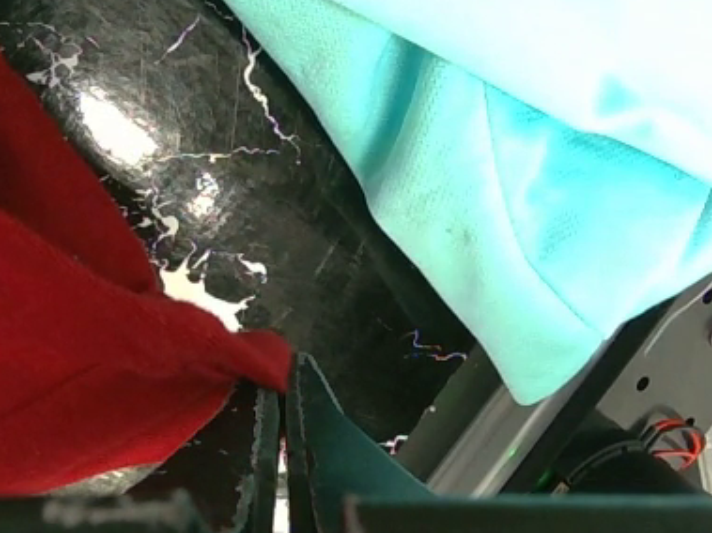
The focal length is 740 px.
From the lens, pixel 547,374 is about 213 mm away.
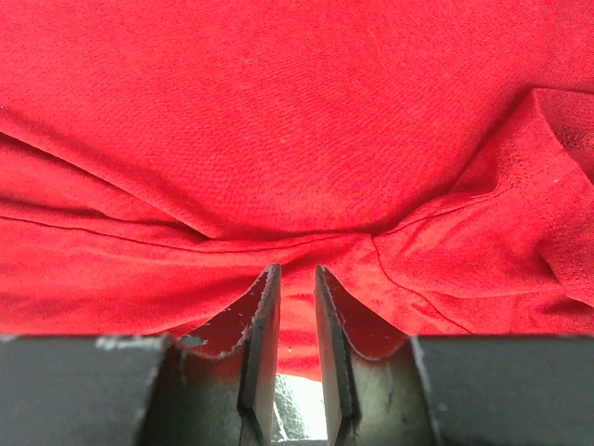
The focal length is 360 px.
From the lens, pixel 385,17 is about 164 mm away.
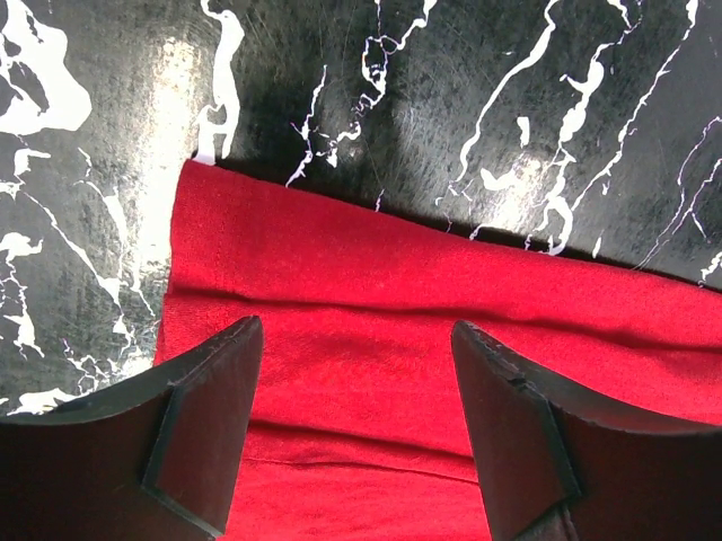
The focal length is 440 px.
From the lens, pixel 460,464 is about 249 mm away.
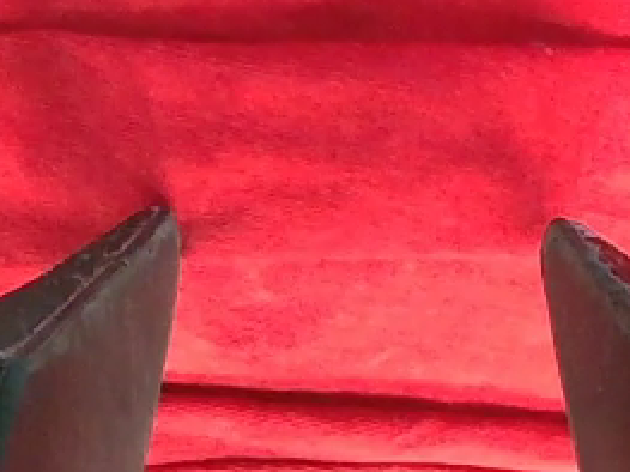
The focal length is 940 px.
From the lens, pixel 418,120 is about 145 mm away.
